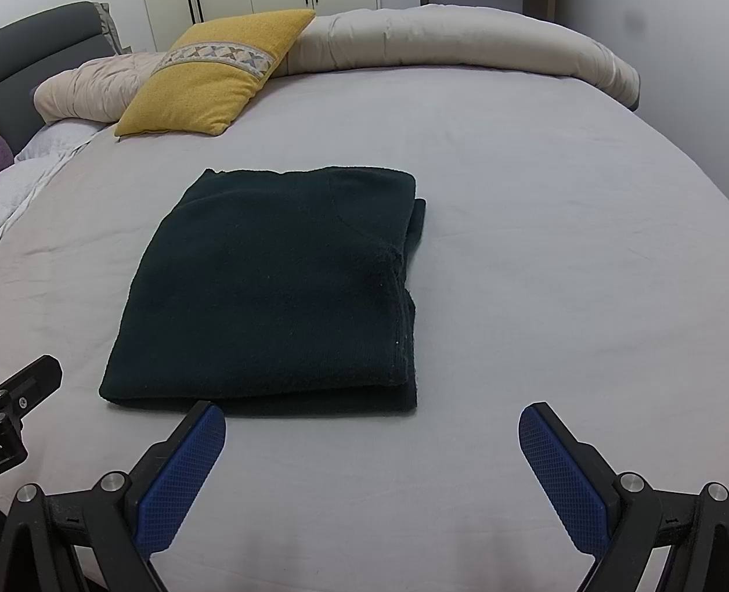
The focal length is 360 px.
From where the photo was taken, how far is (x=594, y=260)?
0.776ft

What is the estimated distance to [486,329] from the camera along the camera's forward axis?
204mm

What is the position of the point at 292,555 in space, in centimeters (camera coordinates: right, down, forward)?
(-3.2, 11.2, 12.4)

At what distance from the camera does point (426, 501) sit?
0.459 ft

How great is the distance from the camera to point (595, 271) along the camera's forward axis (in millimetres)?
229

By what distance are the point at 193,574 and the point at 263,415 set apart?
0.092m

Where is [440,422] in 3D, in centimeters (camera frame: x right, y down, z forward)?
(3.7, 6.2, 16.6)

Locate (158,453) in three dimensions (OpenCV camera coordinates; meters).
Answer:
(-0.056, 0.042, 0.079)

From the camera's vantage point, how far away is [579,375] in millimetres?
176

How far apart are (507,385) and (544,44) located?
818 millimetres

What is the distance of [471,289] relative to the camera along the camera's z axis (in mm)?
226

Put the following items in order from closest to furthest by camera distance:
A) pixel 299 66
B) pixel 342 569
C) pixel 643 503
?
pixel 643 503 < pixel 342 569 < pixel 299 66

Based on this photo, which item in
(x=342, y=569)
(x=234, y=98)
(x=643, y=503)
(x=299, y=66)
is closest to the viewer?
(x=643, y=503)

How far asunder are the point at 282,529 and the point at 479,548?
3.46 inches

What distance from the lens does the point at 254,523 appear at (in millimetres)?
134

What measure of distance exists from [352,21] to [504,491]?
87.6 centimetres

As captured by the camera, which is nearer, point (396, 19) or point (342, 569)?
point (342, 569)

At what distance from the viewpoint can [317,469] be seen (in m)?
0.154

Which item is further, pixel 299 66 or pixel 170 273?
pixel 299 66

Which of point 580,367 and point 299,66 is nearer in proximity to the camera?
point 580,367

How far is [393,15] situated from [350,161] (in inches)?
22.35

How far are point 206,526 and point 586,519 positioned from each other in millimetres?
154

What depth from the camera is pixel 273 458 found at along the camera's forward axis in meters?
0.158
